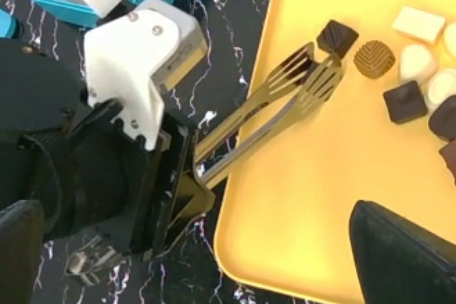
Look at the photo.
How far is the chocolate located at (x=406, y=104) from the end effector fingertips? (in cm) Reply in plain English. -> The separation between the fingertips and the chocolate located at (x=406, y=104) measures 31.2 cm.
How far ahead of the fingertips, in the direction they point, is the yellow tray located at (x=283, y=228)? (in cm) Reply in plain English. -> Moving straight along its axis, the tool tip reaches the level of the yellow tray located at (x=283, y=228) after 15.6 cm.
how much left or right till im lined up with the yellow tray located at (x=283, y=228)
(in cm) Reply in plain English. -> The left-right offset of the yellow tray located at (x=283, y=228) with respect to the end effector is 7.1 cm right.
